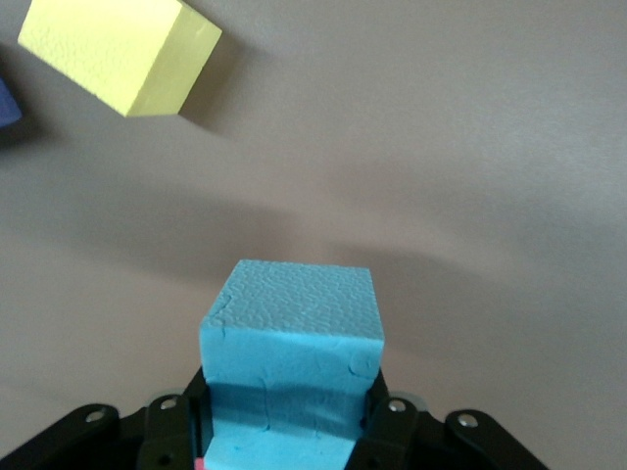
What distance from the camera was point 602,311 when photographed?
0.27 meters

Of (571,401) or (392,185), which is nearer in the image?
(392,185)

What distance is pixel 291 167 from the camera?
0.25 meters

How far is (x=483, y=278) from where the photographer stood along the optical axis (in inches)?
10.59

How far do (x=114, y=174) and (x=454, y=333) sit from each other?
272 mm

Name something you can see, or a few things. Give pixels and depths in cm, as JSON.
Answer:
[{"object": "yellow block", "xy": [121, 54], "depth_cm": 17.9}]

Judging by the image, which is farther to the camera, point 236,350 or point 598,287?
point 598,287

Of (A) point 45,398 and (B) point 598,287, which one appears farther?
(A) point 45,398

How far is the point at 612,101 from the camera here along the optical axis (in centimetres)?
22.8

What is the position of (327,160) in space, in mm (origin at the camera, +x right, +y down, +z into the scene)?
(7, -52, 251)

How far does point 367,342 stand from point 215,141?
184mm

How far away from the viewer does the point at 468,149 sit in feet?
0.80

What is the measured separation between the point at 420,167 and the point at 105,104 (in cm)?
21.3

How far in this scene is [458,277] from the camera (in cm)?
27.0

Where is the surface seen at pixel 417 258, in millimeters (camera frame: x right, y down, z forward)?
(71, 13, 268)

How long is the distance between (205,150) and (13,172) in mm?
143

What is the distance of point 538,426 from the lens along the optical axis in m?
0.31

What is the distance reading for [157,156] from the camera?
0.26 m
